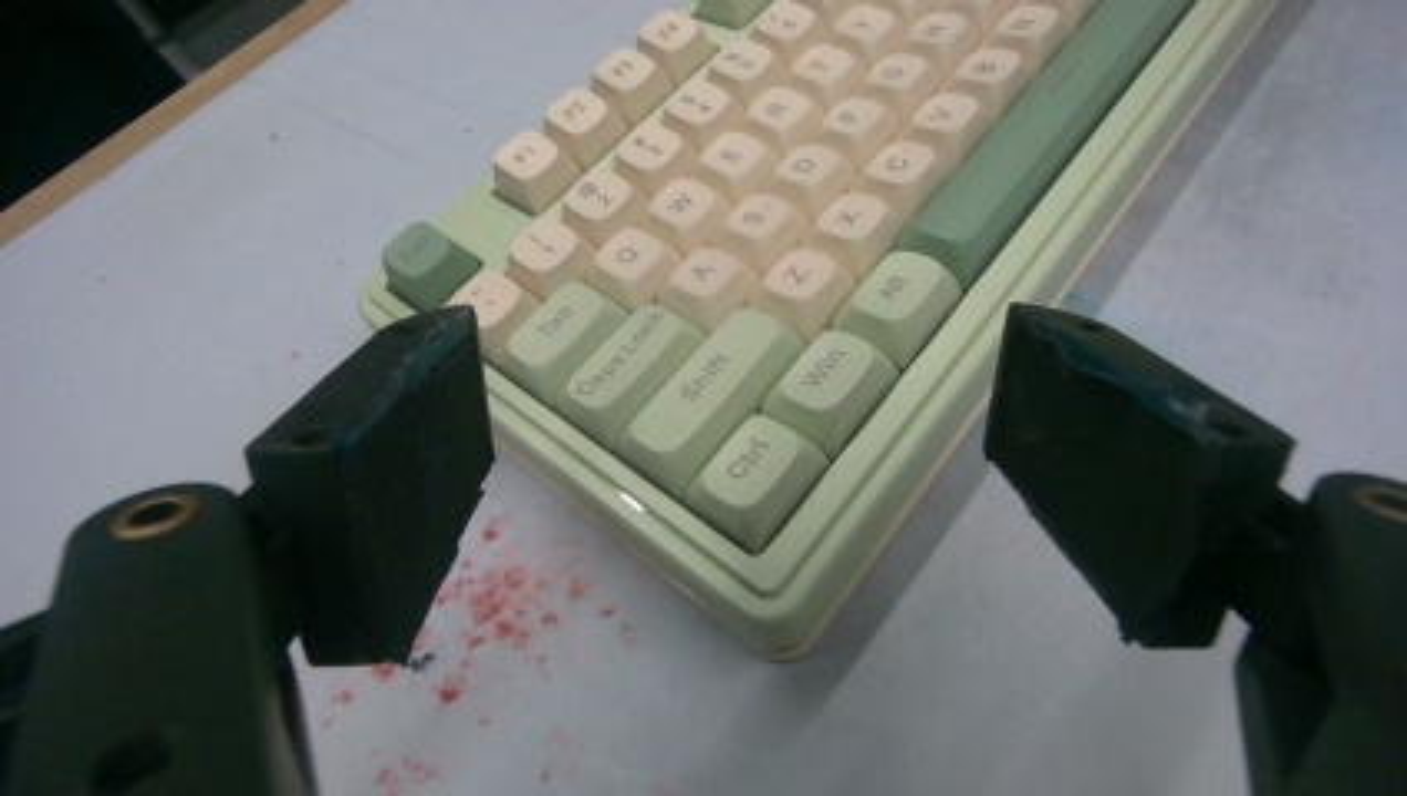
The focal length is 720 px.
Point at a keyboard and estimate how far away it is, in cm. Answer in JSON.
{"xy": [741, 253], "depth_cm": 16.0}
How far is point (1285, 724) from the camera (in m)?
0.061
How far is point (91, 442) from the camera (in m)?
0.227
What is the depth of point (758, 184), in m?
0.175
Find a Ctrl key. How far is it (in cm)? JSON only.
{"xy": [754, 482], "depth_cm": 12.8}
